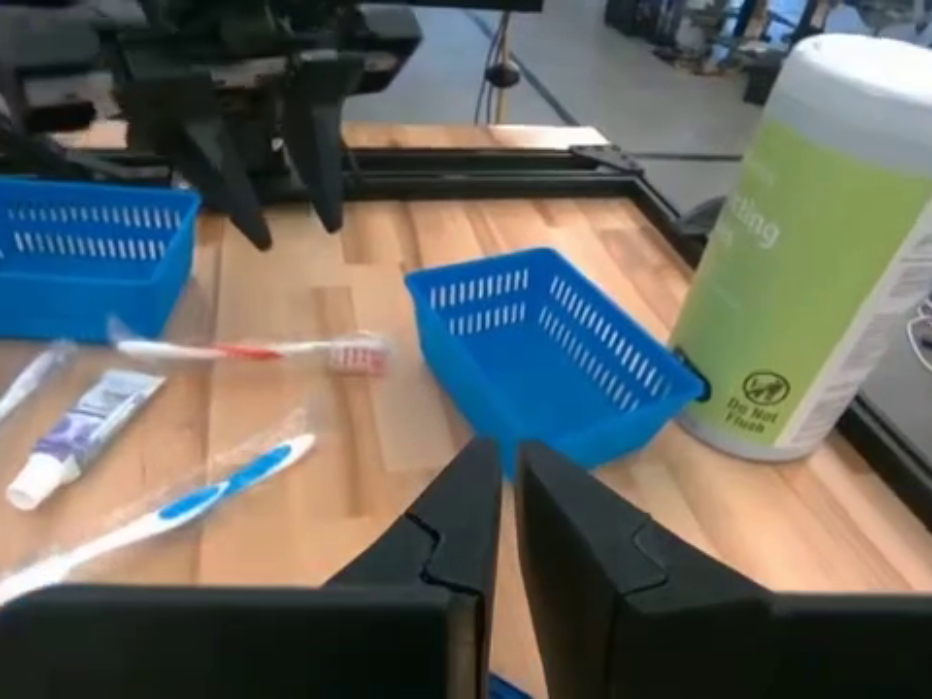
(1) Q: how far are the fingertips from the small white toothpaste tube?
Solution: ~28.9 cm
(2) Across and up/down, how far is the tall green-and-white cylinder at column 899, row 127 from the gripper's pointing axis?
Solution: right 16.7 cm / up 5.2 cm
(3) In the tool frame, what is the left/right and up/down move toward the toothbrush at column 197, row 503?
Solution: left 13.7 cm / down 11.9 cm
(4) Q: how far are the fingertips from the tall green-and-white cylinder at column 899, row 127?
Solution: ~24.5 cm
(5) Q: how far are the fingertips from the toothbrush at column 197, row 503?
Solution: ~24.4 cm
